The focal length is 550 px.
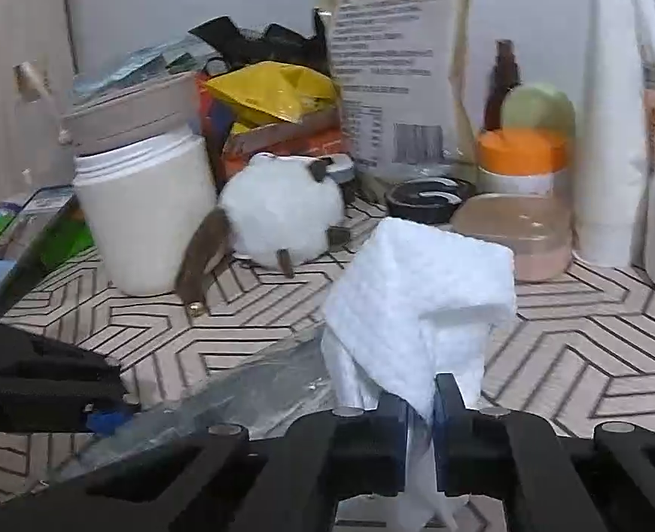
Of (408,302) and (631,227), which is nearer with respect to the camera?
(408,302)

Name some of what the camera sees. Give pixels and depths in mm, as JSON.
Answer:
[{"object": "bottle", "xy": [149, 219], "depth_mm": 333}, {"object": "folded white cloth", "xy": [423, 305], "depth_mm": 135}]

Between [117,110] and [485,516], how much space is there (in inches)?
11.21

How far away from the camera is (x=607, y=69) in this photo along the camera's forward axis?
250 mm

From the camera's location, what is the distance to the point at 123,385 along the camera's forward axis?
0.207 meters

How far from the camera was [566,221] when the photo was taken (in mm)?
305

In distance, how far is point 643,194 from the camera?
27.2cm

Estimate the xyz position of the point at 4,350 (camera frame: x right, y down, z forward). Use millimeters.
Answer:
(-122, 31, 183)

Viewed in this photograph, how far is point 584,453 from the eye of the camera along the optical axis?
0.080m

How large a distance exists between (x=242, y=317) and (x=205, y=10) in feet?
1.787

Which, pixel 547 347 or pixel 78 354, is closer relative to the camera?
pixel 78 354

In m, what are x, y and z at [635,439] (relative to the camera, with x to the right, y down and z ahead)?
(0.049, 0.028, 0.077)

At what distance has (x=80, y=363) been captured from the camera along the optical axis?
0.203m

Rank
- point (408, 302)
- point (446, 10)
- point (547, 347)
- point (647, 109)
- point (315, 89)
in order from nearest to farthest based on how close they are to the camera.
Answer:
point (408, 302) < point (547, 347) < point (647, 109) < point (446, 10) < point (315, 89)

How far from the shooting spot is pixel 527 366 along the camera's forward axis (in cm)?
23.3

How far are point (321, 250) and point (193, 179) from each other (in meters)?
0.094

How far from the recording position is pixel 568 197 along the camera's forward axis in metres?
0.345

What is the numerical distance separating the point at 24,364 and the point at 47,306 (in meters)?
0.213
